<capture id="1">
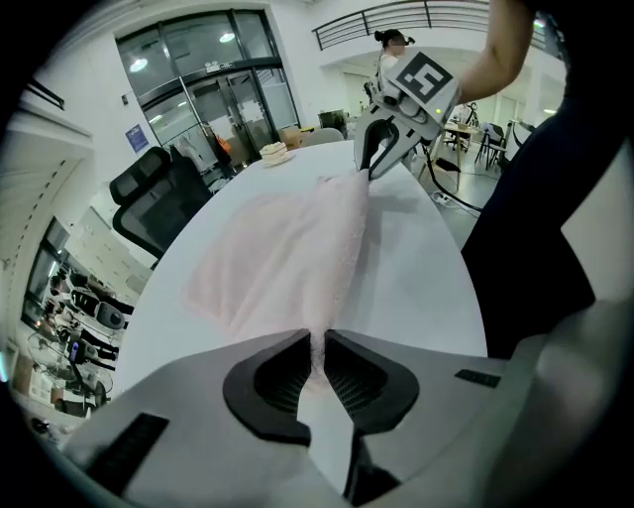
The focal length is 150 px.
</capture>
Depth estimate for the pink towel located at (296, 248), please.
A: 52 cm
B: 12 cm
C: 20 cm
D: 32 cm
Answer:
C
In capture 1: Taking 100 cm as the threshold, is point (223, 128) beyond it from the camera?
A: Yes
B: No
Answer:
A
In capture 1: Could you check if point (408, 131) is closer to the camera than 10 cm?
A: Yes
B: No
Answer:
B
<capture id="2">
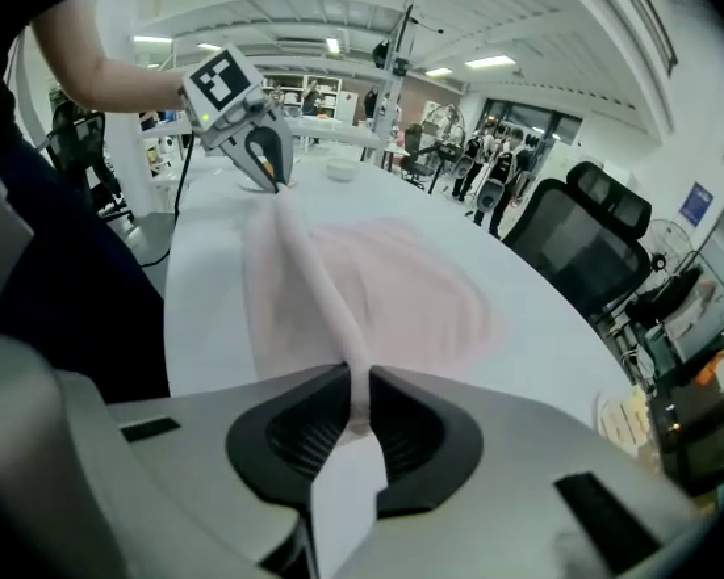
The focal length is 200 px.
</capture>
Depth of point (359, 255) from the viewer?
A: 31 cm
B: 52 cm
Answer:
A
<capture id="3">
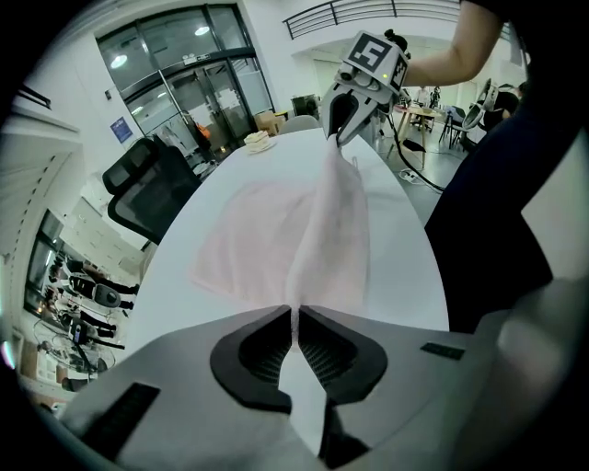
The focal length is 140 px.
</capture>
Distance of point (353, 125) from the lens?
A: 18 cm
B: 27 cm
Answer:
A
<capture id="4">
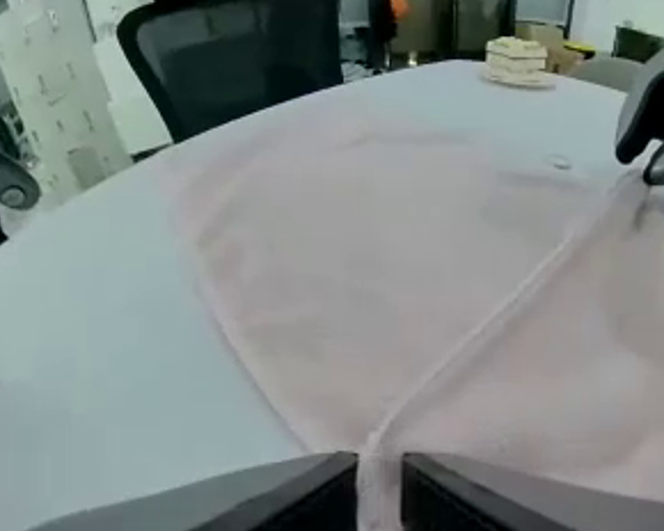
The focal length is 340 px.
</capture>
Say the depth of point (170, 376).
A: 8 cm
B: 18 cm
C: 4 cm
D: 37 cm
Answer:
B
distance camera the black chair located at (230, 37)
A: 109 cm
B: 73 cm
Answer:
B
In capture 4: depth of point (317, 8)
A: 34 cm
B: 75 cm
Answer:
B
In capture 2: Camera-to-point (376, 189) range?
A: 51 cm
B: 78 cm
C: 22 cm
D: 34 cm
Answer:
A
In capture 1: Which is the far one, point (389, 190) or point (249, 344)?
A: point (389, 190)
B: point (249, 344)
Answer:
A
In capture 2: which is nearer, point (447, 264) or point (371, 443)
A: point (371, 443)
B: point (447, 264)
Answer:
A
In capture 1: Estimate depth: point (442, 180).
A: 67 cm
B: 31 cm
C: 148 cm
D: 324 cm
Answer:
C
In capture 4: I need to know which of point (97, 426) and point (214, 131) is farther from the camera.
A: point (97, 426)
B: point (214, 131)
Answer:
B
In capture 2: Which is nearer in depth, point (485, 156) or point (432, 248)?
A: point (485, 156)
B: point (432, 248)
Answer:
B
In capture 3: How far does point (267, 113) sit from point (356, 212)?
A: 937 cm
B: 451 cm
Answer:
B
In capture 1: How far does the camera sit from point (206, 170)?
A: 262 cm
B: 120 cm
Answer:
A
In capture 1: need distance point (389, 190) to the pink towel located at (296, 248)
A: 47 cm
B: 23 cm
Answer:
B
